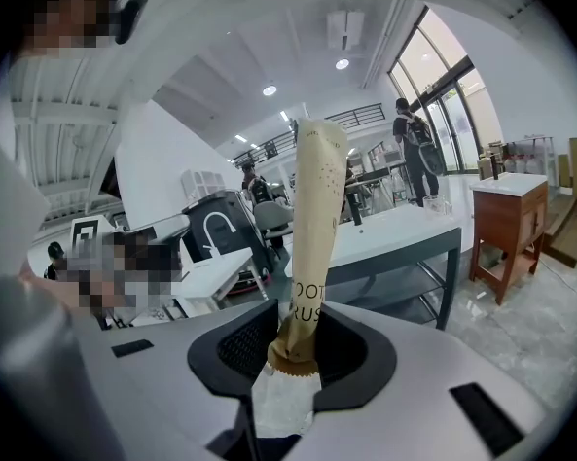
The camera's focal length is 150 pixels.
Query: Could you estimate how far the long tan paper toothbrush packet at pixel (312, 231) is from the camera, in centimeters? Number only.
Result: 7.5
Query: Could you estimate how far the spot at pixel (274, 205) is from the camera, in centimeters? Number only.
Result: 138.2
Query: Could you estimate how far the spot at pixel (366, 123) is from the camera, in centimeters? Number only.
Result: 462.0
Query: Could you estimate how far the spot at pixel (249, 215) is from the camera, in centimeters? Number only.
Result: 161.6
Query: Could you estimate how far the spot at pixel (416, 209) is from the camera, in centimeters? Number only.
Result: 59.6
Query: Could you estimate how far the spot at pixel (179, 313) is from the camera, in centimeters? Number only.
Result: 114.6
